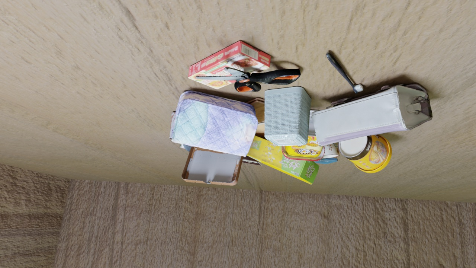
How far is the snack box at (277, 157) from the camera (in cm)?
109.2
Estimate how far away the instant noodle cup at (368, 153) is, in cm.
99.1
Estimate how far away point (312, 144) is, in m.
0.84
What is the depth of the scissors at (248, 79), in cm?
61.4
